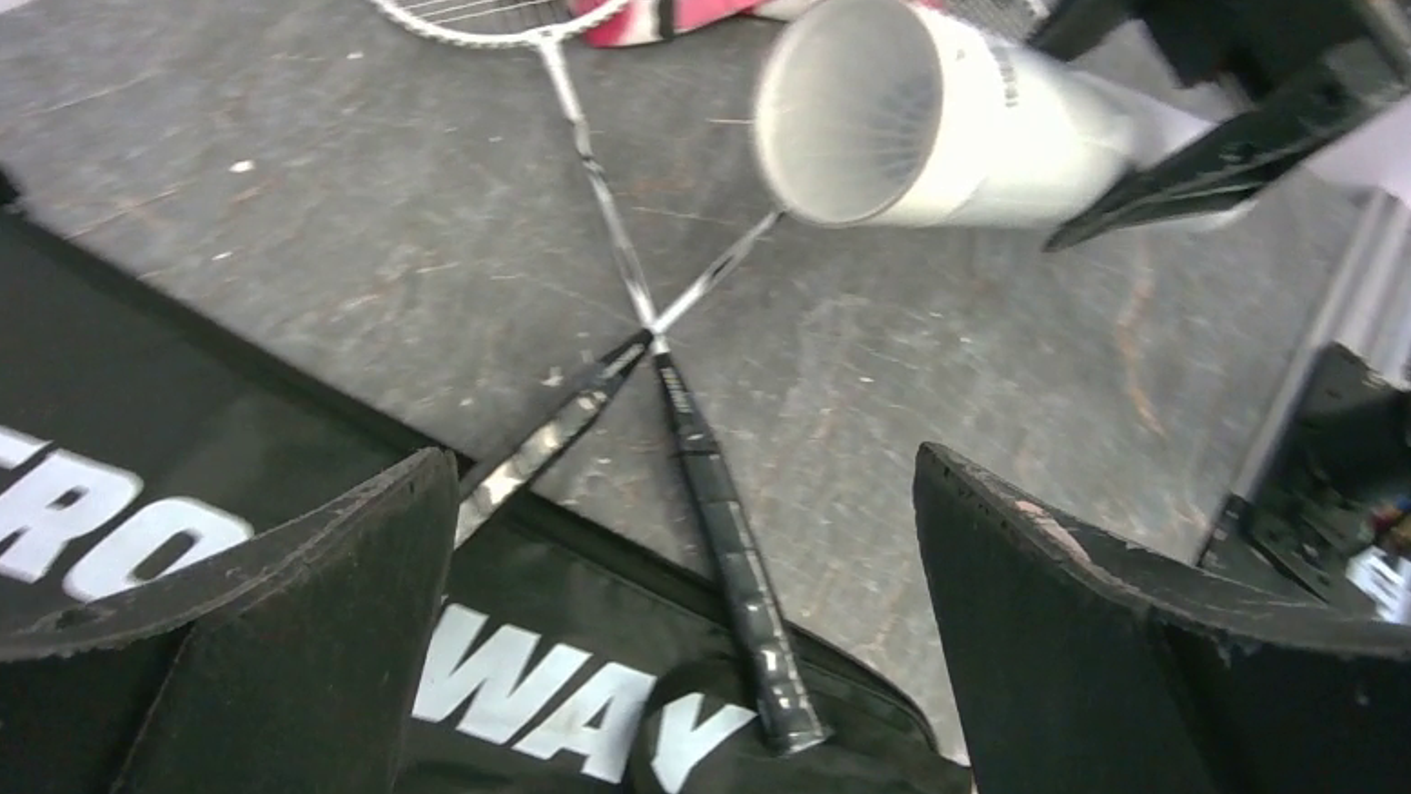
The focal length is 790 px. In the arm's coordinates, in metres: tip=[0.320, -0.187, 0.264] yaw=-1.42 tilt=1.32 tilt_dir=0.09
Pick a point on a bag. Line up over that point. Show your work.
Bag: at (133, 426)
Where the gripper would land: (579, 620)
Error right in the image: about -0.200 m
Error up in the image: about 0.075 m
Image right, in the arm's axes = (cos(yaw), sin(yaw)) = (cos(-1.42), sin(-1.42)) = (0.150, -0.989)
Image up, in the arm's axes = (-sin(yaw), cos(yaw)) = (0.989, 0.150)
Move = error right * image right + error up * image up = -0.200 * (0.150, -0.989) + 0.075 * (0.989, 0.150) = (0.044, 0.209) m
Goal = tip + move = (0.320, -0.187) + (0.044, 0.209) = (0.364, 0.022) m
Distance to move = sqrt(0.044^2 + 0.209^2) = 0.214 m
Lined up already (within 0.02 m)? 0.214 >= 0.02, so no
